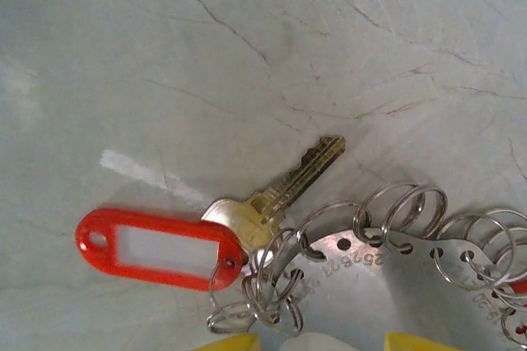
Measured end to end, the red-tagged key located at x=154, y=248 is approximately 0.05 m.
In this image, the depth of the red-tagged key located at x=154, y=248 is roughly 0.12 m.
